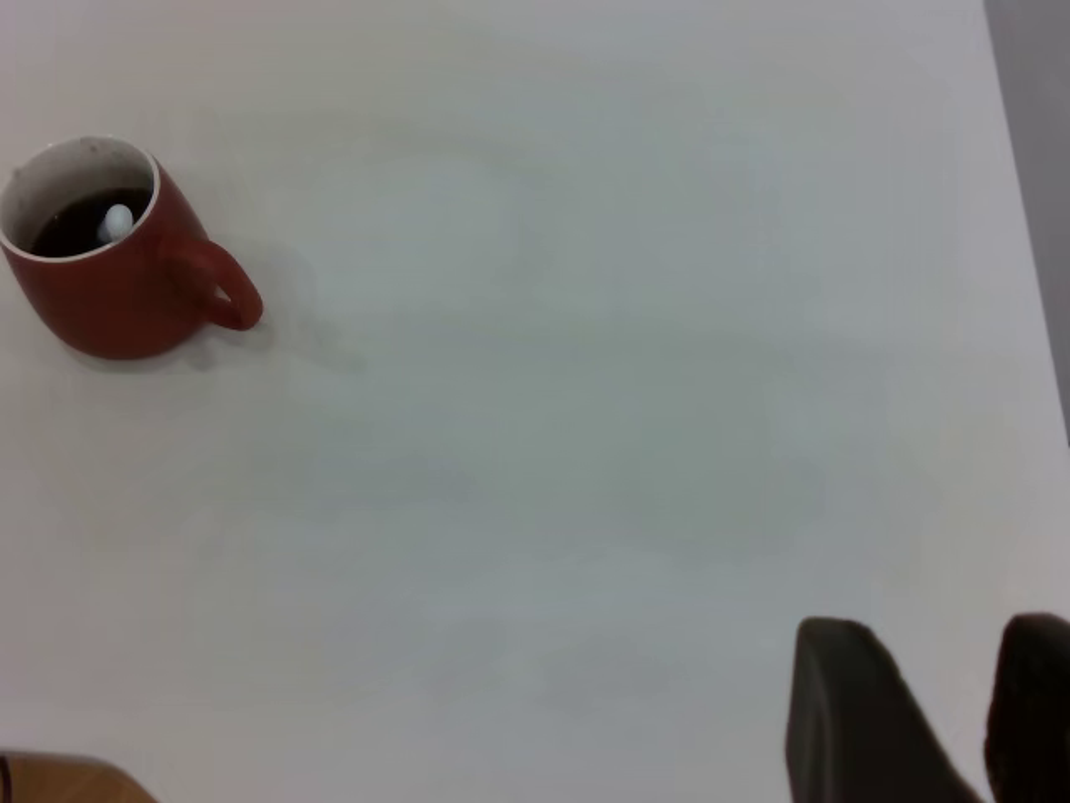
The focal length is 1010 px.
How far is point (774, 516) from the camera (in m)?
0.513
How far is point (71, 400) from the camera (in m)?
0.542
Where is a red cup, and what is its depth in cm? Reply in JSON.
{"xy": [102, 253], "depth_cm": 49.4}
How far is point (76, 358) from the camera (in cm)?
55.5
